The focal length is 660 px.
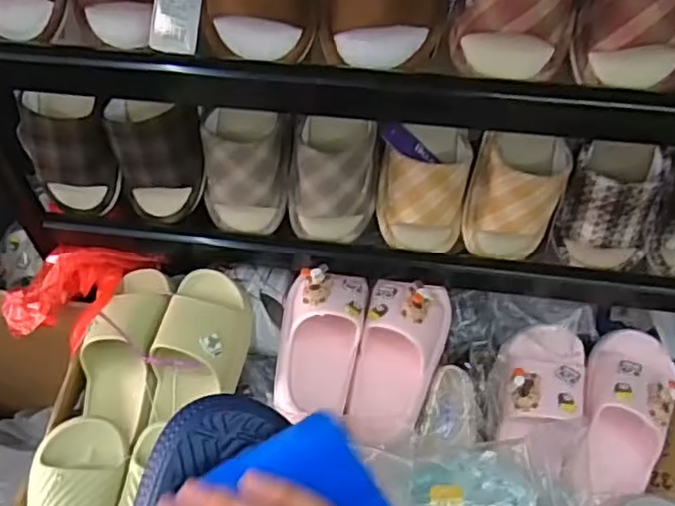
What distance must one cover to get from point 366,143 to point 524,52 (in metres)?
0.206

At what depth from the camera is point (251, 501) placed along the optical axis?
32.8 centimetres

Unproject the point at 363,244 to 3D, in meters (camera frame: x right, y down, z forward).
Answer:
(0.031, -0.010, 0.833)

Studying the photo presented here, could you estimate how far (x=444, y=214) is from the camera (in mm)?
756

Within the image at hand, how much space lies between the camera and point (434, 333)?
2.556ft

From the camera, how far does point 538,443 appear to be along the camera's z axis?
71.1 cm

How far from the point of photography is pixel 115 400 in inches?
30.81

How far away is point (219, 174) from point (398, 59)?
0.256m

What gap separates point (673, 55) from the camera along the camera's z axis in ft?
1.866

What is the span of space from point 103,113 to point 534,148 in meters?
0.496

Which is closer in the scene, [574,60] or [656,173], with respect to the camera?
[574,60]

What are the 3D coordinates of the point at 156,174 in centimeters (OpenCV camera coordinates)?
(-20.9, -9.1, 74.4)

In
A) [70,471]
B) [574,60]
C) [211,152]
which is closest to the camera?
[574,60]

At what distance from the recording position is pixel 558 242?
0.810 m

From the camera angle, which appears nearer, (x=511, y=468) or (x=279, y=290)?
(x=511, y=468)

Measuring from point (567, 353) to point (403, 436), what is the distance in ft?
0.878

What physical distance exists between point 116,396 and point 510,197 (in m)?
0.515

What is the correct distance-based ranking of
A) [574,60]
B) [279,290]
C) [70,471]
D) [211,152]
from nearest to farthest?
[574,60] → [70,471] → [211,152] → [279,290]

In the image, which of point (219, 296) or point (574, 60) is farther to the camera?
point (219, 296)

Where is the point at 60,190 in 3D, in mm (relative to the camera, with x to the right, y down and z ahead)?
(-346, -79, 795)

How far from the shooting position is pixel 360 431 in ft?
2.390

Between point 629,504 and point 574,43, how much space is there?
0.525m

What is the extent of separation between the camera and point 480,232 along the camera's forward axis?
2.575 feet
